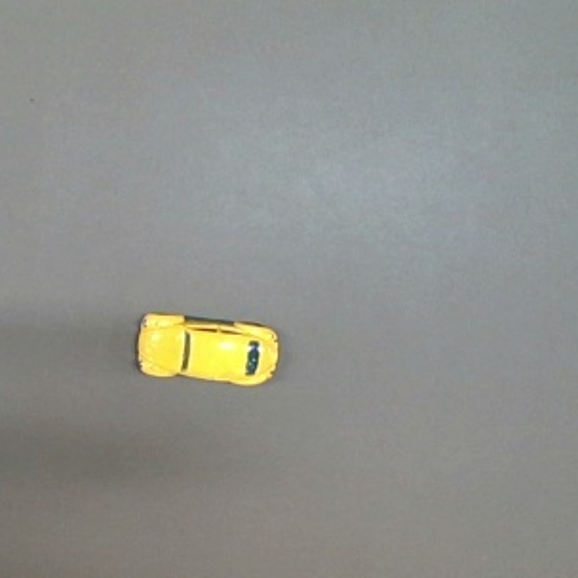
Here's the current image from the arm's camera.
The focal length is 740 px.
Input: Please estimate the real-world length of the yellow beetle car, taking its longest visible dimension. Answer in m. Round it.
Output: 0.11
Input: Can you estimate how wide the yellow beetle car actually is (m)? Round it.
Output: 0.04
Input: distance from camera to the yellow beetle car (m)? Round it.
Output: 0.55
